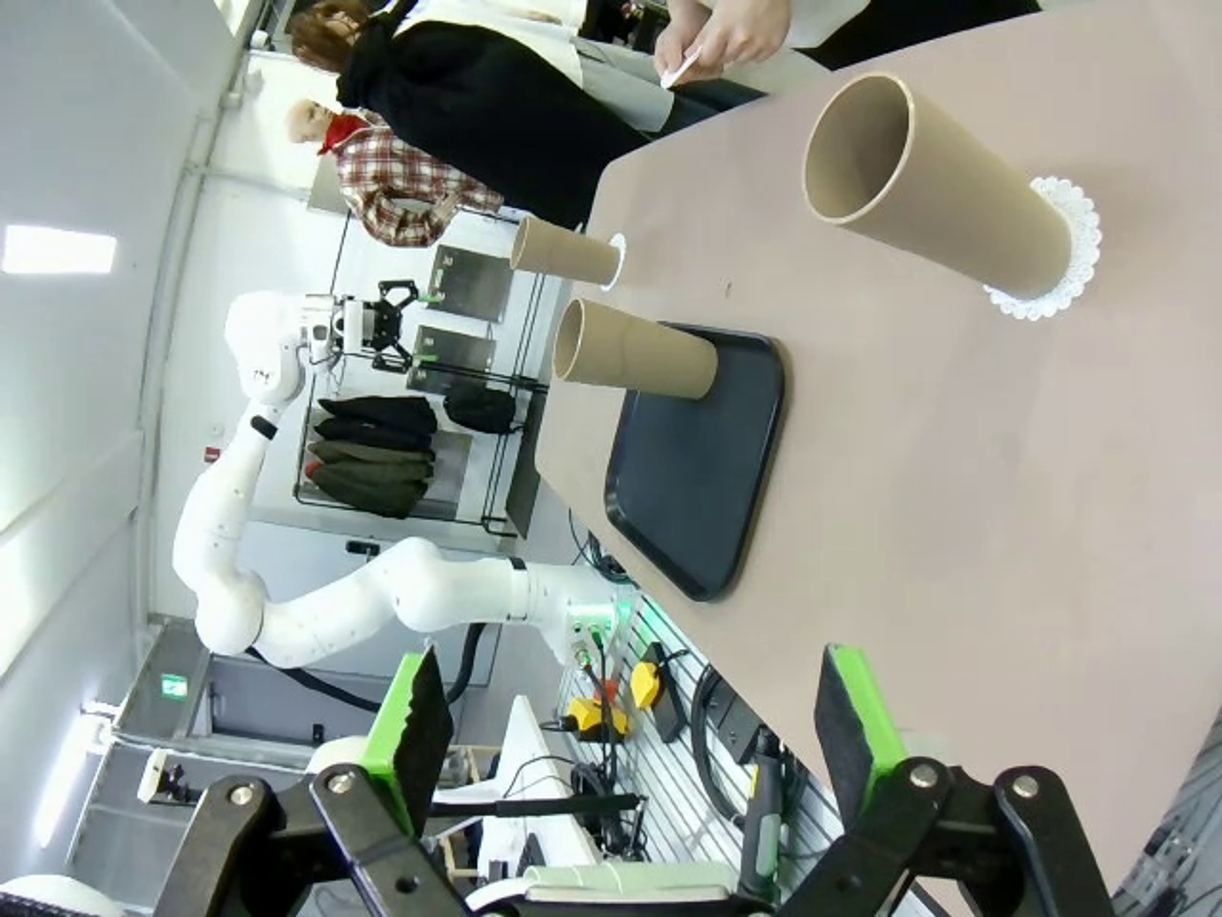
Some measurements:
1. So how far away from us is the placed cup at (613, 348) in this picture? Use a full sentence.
The range from the camera to the placed cup at (613, 348) is 66.0 centimeters.
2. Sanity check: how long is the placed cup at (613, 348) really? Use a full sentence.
Based on the photo, the length of the placed cup at (613, 348) is estimated at 17.2 centimeters.
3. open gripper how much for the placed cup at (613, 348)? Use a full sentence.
The true width of the placed cup at (613, 348) is 7.2 centimeters.
